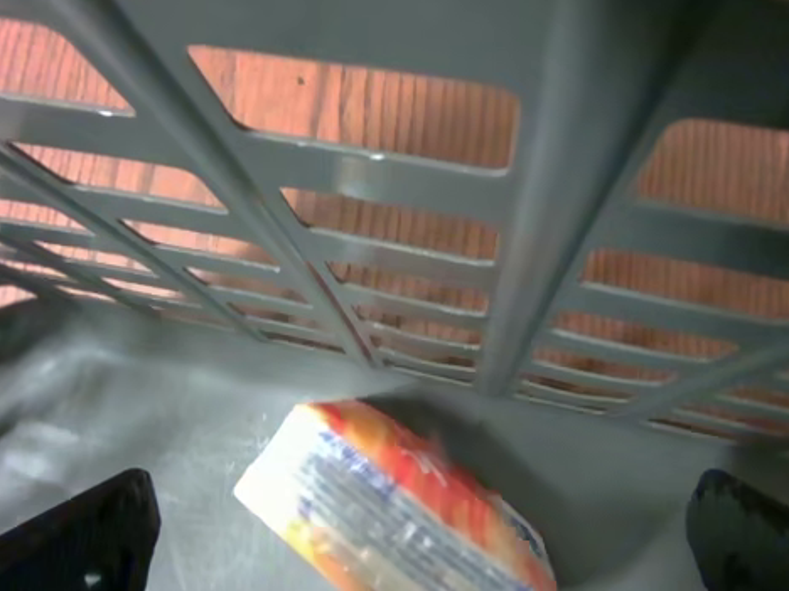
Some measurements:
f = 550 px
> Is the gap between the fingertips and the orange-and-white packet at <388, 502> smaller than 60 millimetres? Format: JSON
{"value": true}
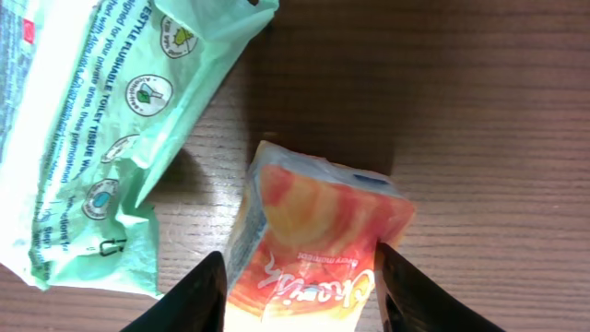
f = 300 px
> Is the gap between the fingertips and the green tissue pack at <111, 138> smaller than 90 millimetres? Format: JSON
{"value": true}
